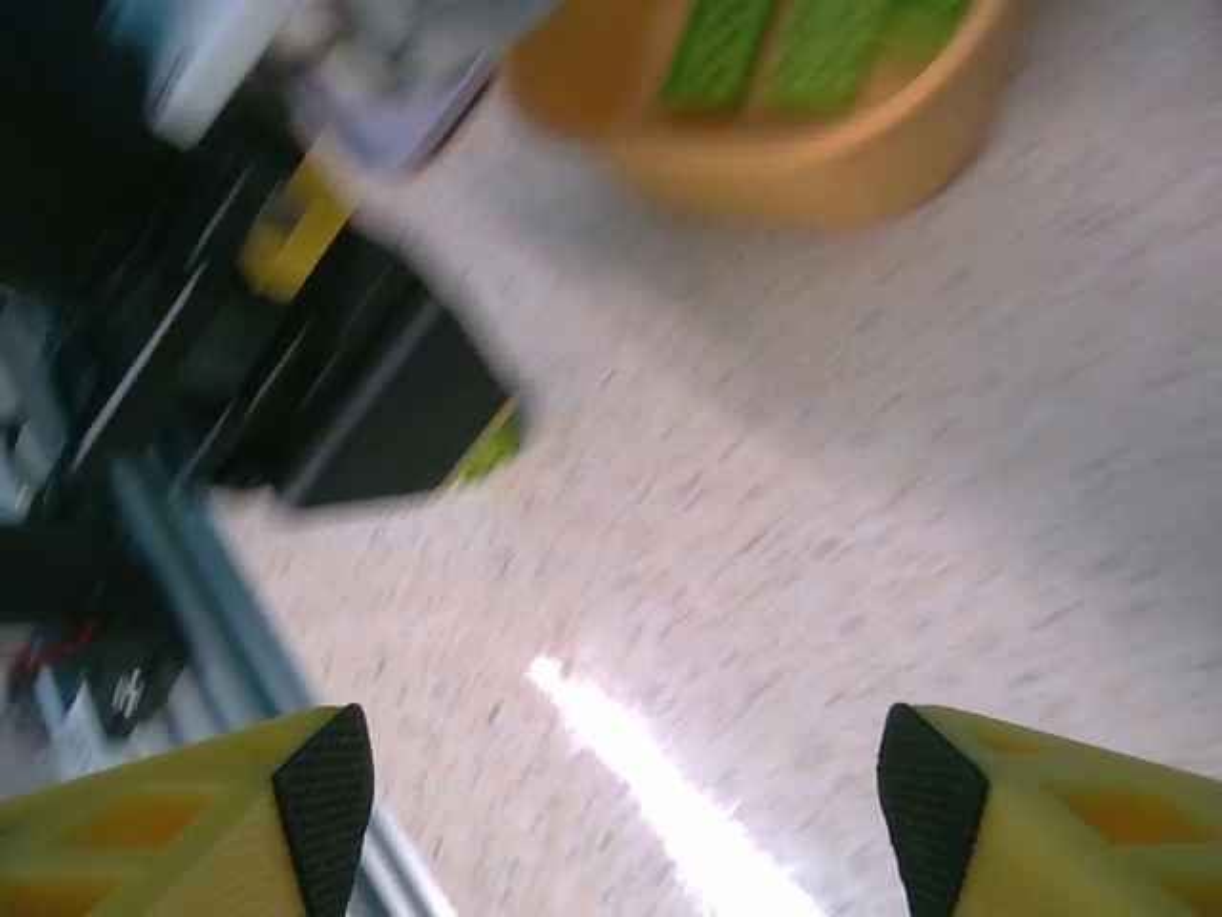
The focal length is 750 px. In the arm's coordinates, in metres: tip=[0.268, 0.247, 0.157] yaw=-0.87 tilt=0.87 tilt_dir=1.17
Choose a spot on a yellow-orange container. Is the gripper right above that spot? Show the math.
Yellow-orange container: pixel (800, 115)
Spot straight below the gripper: (862, 709)
Error right in the image ≈ 0.002 m
Error up in the image ≈ 0.198 m
Image right, in the arm's axes = (cos(yaw), sin(yaw)) = (cos(-0.87), sin(-0.87)) = (0.645, -0.764)
Image up, in the arm's axes = (-sin(yaw), cos(yaw)) = (0.764, 0.645)
Move = error right × image right + error up × image up = 0.002 × (0.645, -0.764) + 0.198 × (0.764, 0.645) = (0.153, 0.126) m
New position = tip + move = (0.268, 0.247) + (0.153, 0.126) = (0.421, 0.373) m
Distance to move = √(0.153² + 0.126²) = 0.198 m
Lined up (within 0.02 m)? 0.198 ≥ 0.02, so no
